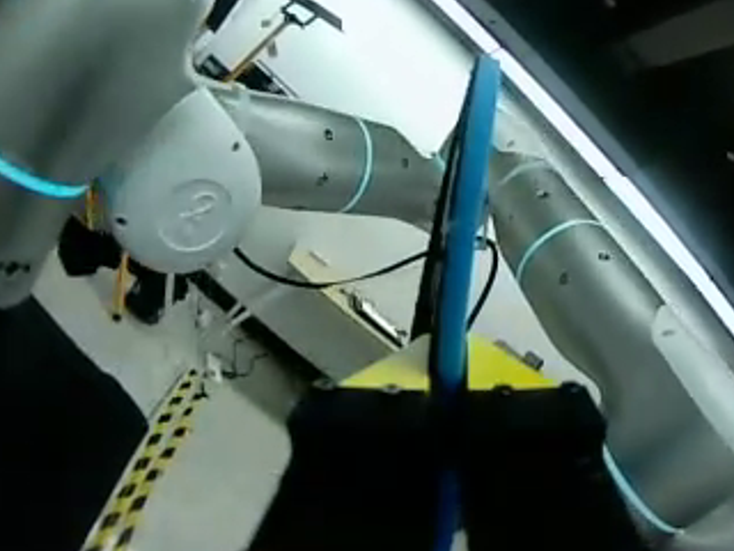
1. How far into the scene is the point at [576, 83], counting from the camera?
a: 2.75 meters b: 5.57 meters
a: 2.75 meters
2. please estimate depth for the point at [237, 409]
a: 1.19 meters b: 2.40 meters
b: 2.40 meters
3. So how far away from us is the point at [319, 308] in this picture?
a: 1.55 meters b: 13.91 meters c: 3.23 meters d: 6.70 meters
c: 3.23 meters
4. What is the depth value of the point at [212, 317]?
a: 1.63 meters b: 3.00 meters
b: 3.00 meters
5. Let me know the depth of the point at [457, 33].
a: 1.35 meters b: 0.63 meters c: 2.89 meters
c: 2.89 meters
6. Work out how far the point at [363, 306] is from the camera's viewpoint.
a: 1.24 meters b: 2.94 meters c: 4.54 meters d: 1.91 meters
b: 2.94 meters
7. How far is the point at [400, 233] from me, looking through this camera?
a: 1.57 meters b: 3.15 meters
b: 3.15 meters
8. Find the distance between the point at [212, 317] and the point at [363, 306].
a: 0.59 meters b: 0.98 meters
b: 0.98 meters
